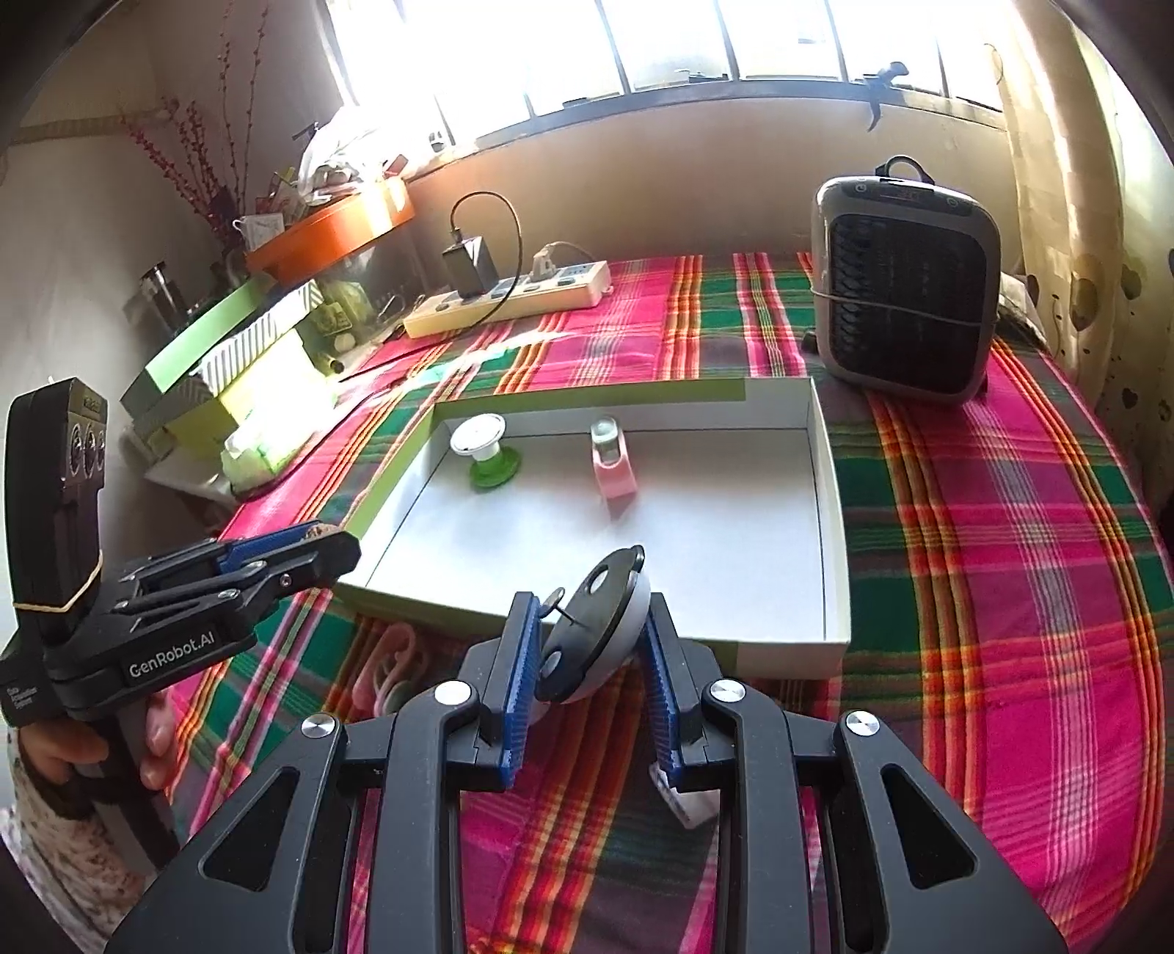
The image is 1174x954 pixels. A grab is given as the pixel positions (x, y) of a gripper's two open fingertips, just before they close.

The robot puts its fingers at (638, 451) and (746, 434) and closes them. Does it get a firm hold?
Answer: No

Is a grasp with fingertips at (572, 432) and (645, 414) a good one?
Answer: No

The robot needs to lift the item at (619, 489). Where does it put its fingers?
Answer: [[580, 478], [649, 459]]

